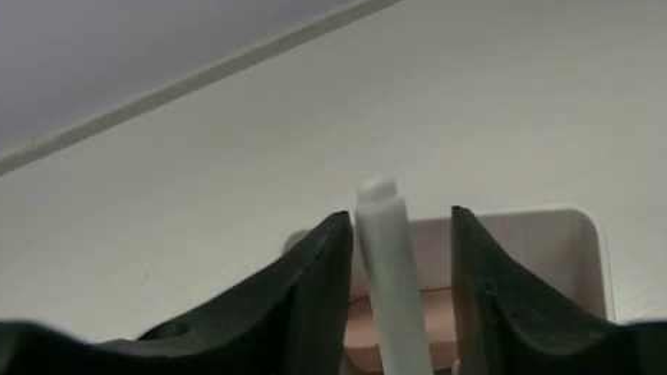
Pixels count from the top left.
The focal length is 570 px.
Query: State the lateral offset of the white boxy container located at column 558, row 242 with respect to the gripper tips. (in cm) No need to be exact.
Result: Measured sideways from the fingers, the position of the white boxy container is 5 cm right.
